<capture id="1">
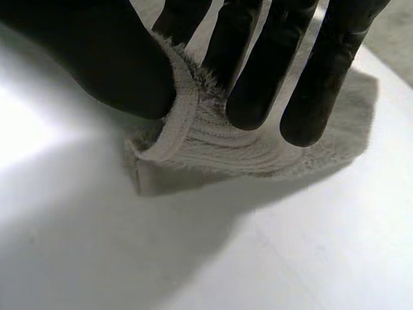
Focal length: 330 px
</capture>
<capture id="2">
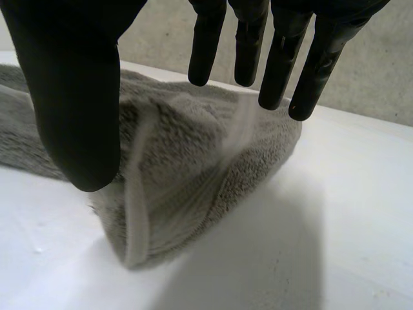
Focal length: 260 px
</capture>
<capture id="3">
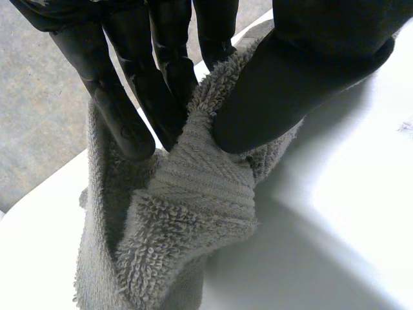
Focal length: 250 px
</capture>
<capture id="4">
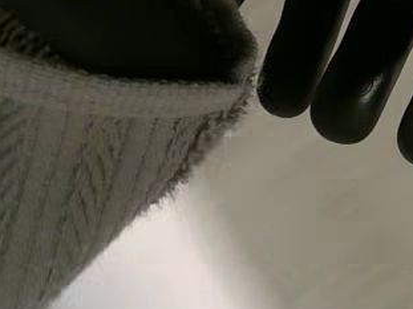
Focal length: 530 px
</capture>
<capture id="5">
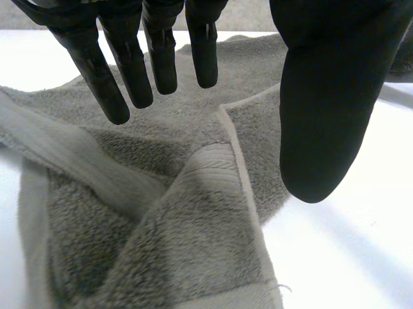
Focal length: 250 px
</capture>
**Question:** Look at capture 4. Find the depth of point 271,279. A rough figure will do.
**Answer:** About 23 in.

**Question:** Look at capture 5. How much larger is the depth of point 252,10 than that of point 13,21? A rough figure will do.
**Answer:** Something like 8 in.

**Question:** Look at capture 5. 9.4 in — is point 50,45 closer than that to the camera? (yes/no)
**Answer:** no

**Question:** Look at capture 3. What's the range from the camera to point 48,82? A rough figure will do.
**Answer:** Approximately 25 in.

